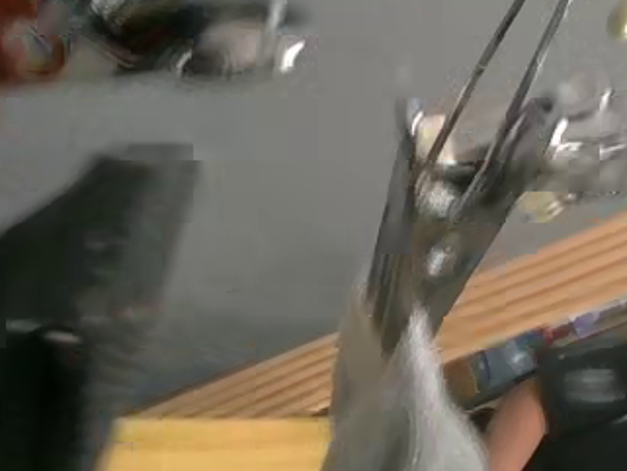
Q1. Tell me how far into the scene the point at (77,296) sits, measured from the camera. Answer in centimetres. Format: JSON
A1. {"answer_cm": 7.1}

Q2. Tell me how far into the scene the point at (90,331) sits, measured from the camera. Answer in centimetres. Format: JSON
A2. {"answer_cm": 7.0}

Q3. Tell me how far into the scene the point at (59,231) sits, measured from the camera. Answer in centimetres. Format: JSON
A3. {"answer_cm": 7.8}

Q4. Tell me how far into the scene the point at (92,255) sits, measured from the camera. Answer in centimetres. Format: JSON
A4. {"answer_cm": 7.5}

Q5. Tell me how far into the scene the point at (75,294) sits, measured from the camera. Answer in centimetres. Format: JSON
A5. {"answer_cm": 7.1}

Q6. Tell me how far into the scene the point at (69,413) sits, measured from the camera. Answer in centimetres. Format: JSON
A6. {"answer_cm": 7.3}

